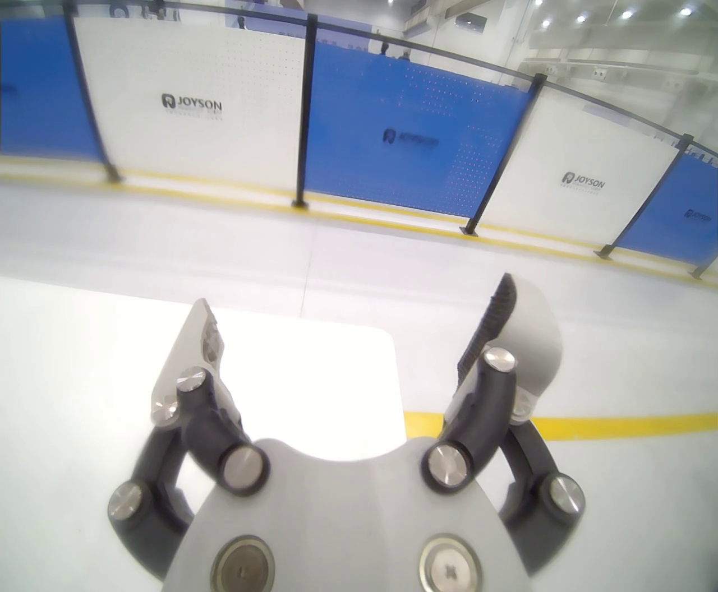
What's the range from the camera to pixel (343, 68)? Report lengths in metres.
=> approx. 1.611 metres
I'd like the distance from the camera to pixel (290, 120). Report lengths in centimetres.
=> approx. 180.1 centimetres
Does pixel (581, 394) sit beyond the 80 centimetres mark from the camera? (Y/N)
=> Y
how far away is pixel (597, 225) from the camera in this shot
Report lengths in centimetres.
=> approx. 233.4 centimetres
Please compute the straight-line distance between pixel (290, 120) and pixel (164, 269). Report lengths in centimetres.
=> approx. 125.2 centimetres
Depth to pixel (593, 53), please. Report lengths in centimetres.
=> approx. 162.2 centimetres
